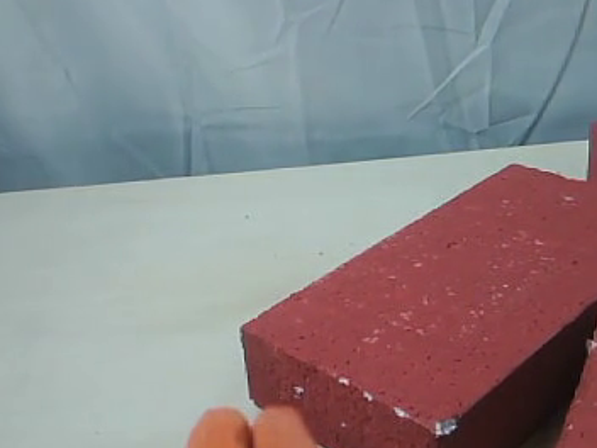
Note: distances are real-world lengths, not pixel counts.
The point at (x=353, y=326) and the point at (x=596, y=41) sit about 434 mm from each other.
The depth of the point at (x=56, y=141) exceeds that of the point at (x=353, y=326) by 349 mm.
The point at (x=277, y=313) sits 412 mm from the camera.
